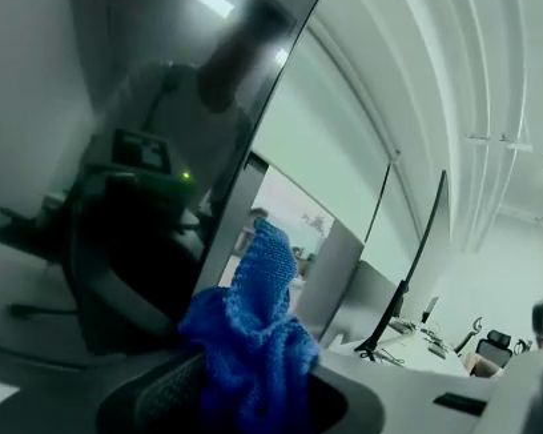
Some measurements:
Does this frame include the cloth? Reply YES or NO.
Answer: YES.
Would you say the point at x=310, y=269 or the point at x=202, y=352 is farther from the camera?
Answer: The point at x=310, y=269.
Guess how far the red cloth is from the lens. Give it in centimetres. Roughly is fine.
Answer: I can't spot any red cloth.
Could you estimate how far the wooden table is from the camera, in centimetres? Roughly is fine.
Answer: I can't see the wooden table here.
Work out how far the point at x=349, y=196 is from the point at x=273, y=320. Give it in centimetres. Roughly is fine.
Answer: 92 cm.
